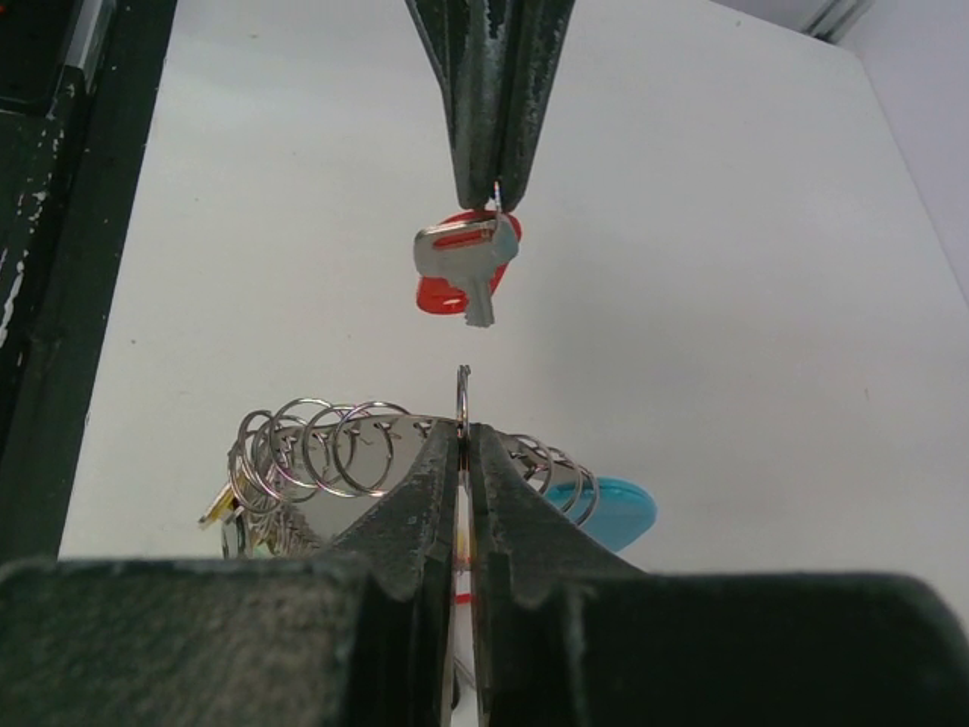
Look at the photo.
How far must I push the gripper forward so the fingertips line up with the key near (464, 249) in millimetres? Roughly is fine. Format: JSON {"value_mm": 31}
